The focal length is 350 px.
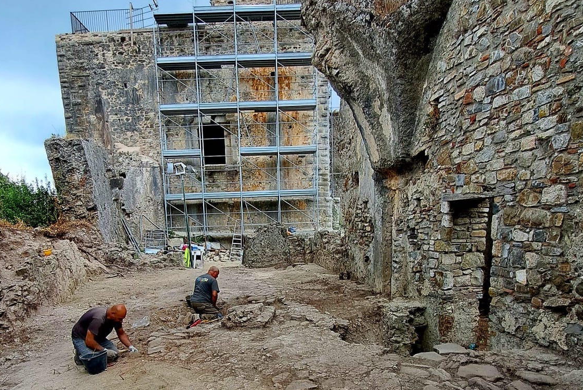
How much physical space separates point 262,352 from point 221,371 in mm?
576

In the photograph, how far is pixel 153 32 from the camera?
1520 cm

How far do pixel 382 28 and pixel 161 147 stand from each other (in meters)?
12.0

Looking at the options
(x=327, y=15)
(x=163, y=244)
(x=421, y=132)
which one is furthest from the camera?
(x=163, y=244)

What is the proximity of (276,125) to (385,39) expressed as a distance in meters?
10.5

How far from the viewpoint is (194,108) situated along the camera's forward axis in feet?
49.1

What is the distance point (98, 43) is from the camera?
15279 millimetres

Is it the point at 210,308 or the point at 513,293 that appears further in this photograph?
the point at 210,308

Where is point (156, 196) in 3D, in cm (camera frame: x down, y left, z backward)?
(8, 601, -1499)

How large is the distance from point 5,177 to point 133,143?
5.07 metres

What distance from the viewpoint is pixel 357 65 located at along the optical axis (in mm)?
6265

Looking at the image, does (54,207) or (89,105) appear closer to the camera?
(54,207)

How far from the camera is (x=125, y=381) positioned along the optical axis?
3490mm

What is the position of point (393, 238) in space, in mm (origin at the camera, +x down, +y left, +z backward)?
(777, -1773, -6271)

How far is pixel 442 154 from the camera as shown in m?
4.88

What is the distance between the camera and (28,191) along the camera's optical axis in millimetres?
10277

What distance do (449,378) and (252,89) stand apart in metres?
14.6

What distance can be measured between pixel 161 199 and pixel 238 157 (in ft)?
12.9

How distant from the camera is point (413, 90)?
5.35 metres

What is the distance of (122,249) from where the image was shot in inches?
409

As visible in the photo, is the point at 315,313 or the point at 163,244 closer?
the point at 315,313

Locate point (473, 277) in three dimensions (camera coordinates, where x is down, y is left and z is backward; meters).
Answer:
(1.00, -2.18, -4.33)

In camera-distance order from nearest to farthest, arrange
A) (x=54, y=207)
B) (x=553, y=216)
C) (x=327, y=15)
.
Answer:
1. (x=553, y=216)
2. (x=327, y=15)
3. (x=54, y=207)
